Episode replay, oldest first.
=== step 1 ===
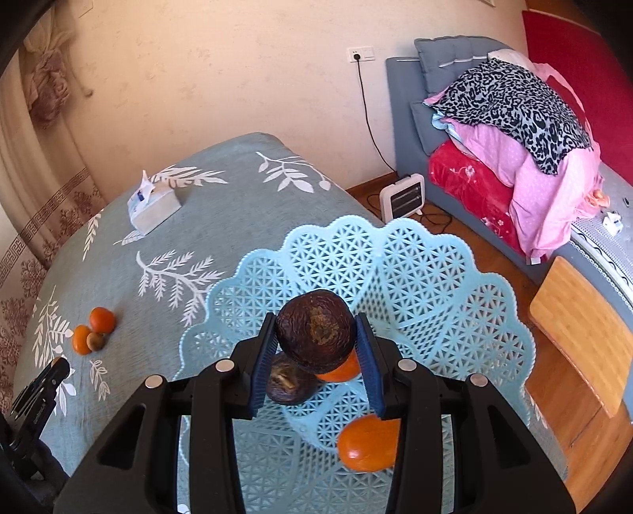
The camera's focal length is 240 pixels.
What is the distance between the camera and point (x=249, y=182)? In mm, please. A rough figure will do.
383
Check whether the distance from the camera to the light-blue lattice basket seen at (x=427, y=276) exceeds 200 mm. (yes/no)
No
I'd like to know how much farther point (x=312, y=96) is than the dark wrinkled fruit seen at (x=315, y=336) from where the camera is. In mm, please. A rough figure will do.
948
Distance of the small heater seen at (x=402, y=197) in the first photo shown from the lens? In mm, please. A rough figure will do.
1208
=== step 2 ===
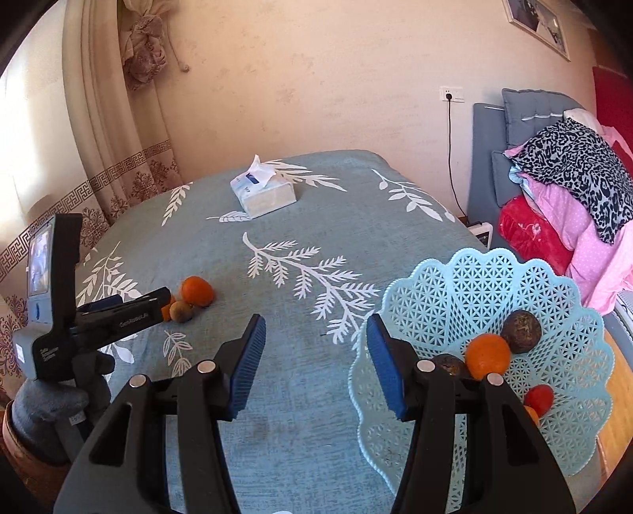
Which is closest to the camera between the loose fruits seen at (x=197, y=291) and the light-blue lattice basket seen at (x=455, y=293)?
light-blue lattice basket
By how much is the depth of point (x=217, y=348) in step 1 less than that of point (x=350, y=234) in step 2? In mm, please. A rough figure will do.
170
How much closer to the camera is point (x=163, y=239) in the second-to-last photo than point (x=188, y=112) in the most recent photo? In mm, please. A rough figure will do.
581
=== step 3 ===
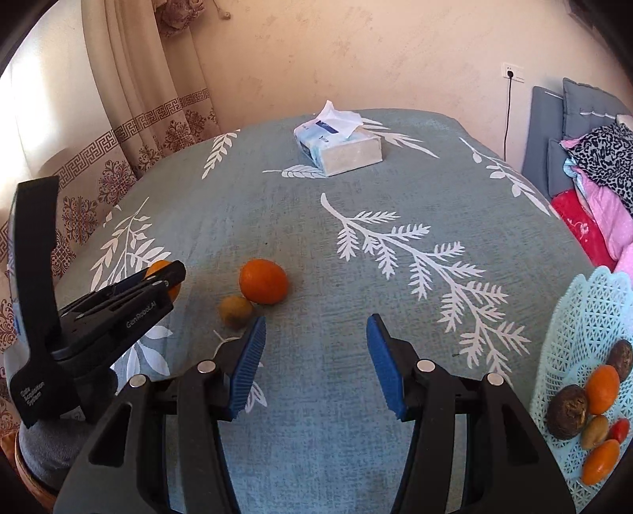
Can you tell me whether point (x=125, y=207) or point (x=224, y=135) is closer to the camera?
point (x=125, y=207)
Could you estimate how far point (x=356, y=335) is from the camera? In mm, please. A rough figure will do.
167
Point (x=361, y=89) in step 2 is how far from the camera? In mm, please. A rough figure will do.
965
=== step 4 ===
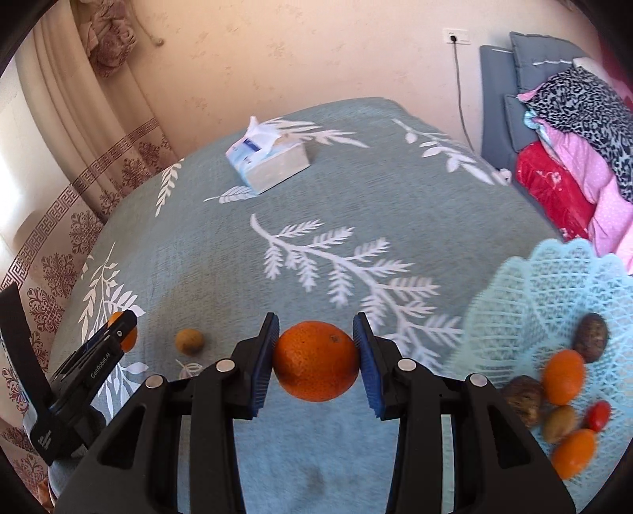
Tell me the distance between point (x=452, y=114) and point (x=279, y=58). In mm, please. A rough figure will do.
947
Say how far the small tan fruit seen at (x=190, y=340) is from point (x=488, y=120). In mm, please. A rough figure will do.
1647
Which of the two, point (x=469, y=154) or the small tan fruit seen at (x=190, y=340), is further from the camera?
point (x=469, y=154)
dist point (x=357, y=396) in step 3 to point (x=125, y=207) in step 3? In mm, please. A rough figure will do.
535
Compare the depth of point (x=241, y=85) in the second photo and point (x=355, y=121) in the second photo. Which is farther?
point (x=355, y=121) in the second photo
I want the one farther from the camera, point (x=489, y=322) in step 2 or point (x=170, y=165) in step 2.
point (x=170, y=165) in step 2
